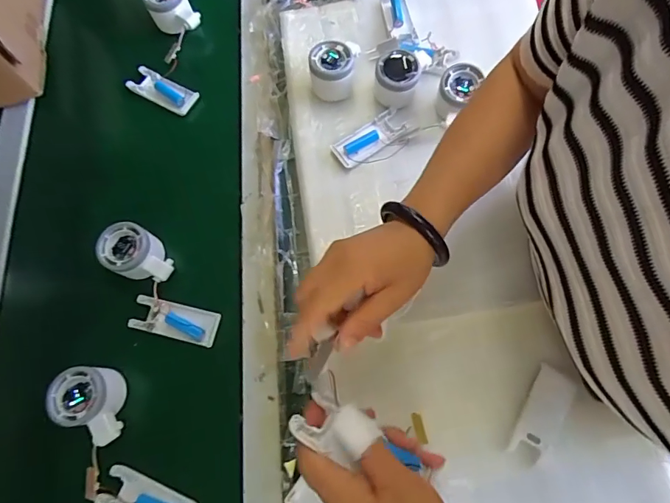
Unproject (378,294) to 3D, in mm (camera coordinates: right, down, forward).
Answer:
(31, 31, 303)

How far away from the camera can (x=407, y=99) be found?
56.5 cm

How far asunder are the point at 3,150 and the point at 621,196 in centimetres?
72.7

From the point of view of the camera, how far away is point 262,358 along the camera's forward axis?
1.624 ft

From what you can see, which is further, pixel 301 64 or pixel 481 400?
pixel 301 64

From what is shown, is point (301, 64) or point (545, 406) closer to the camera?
point (545, 406)

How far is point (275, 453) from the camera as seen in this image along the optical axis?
1.530 feet

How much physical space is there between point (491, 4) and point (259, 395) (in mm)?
663

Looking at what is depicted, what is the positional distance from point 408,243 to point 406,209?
0.101 feet

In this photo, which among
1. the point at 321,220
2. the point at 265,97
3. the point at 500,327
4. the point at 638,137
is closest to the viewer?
the point at 638,137

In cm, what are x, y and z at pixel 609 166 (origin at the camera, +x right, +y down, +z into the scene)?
(16.3, -5.0, 24.3)

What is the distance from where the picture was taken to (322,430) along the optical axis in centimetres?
29.1

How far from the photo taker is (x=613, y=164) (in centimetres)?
24.1

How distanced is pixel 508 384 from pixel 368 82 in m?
0.43

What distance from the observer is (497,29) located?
2.210ft

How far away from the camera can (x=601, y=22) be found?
22.5cm

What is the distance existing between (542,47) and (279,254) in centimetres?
34.6

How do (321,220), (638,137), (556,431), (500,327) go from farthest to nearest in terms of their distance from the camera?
(321,220)
(500,327)
(556,431)
(638,137)

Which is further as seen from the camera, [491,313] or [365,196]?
[365,196]

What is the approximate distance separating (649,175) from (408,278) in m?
0.16

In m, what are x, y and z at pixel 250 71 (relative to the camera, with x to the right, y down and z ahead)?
(-0.121, -0.260, 0.617)

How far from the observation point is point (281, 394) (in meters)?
0.47

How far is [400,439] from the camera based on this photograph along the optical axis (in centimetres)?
29.8
